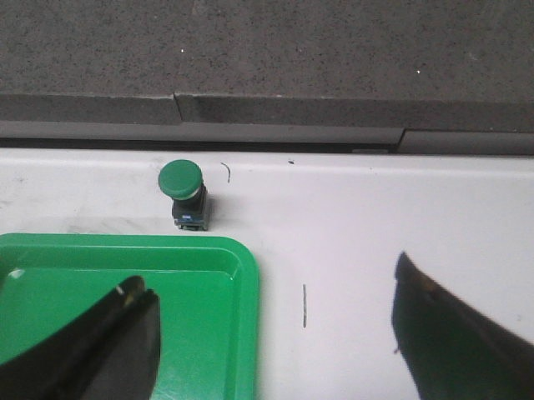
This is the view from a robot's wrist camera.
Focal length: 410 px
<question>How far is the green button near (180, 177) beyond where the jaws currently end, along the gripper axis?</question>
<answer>About 23.5 cm</answer>
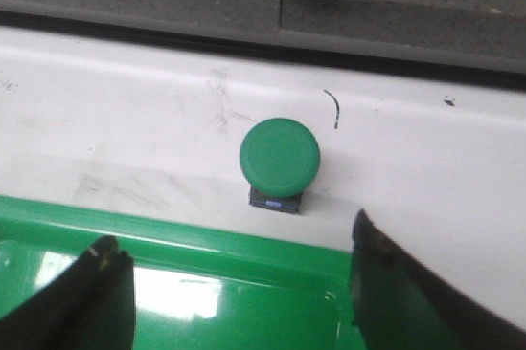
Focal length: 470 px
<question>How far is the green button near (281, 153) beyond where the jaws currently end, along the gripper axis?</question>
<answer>About 10.6 cm</answer>
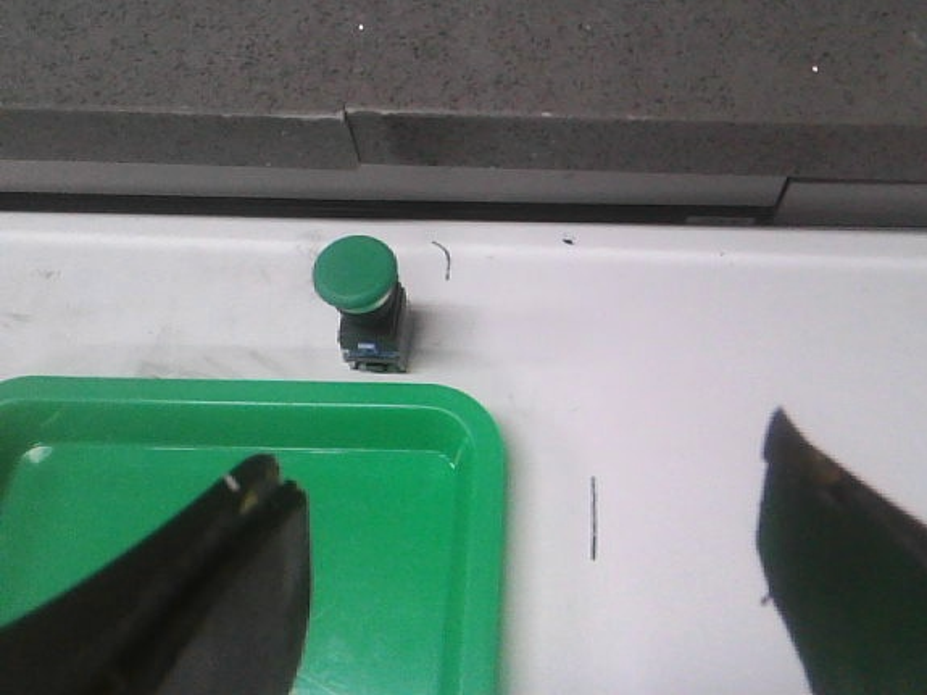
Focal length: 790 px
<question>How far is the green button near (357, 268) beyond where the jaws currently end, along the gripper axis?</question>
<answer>About 23.6 cm</answer>
